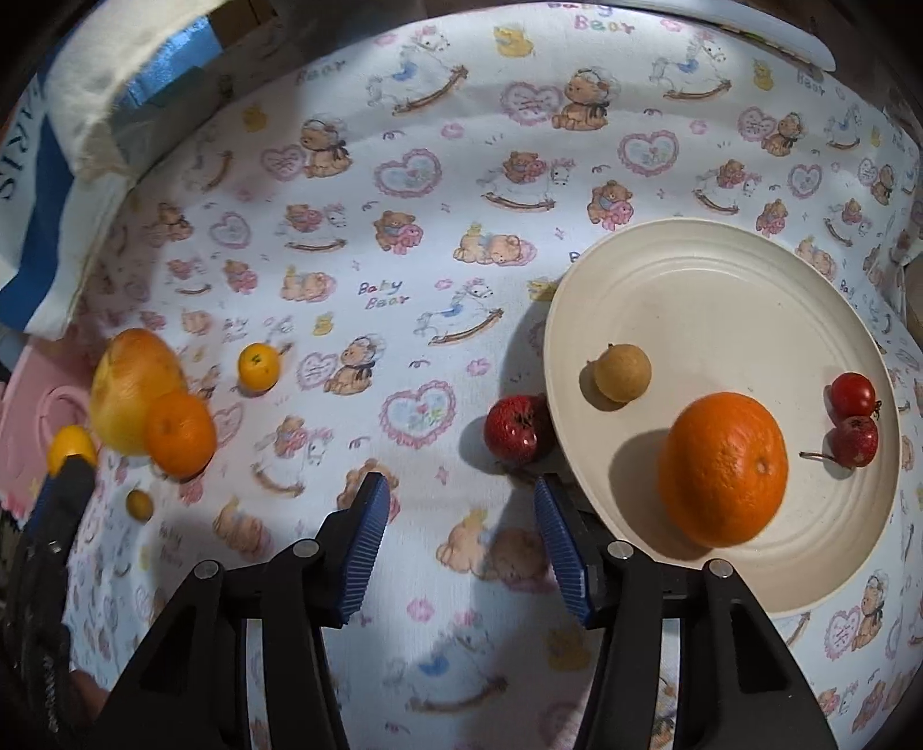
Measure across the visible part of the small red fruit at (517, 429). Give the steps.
True size ≈ 2.6 cm
Endpoints: (509, 395), (526, 464)
Size in pixels = √((526 - 509)² + (464 - 395)²) = 71 px
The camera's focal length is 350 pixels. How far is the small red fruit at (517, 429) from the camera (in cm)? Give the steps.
Distance from the camera = focal length · true size / size in pixels = 350 · 2.6 / 71 = 12.8 cm
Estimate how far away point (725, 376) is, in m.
0.127
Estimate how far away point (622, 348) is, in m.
0.124
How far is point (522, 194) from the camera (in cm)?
17.8
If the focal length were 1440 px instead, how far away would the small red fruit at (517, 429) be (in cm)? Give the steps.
Distance from the camera = focal length · true size / size in pixels = 1440 · 2.6 / 71 = 52.7 cm
